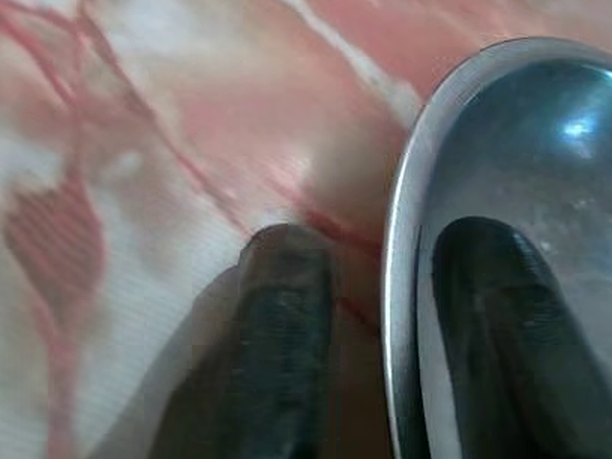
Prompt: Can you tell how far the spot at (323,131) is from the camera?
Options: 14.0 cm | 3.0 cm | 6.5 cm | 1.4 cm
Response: 14.0 cm

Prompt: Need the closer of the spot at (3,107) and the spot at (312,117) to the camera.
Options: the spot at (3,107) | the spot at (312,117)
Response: the spot at (3,107)

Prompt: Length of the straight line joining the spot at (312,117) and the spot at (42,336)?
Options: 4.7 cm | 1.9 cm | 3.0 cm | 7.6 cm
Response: 7.6 cm

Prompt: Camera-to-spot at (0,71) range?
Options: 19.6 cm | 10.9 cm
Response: 10.9 cm

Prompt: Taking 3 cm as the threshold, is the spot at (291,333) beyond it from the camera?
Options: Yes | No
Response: Yes

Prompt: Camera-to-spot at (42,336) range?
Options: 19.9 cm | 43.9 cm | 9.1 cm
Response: 9.1 cm

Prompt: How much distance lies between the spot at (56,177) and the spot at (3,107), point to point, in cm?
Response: 1.6 cm

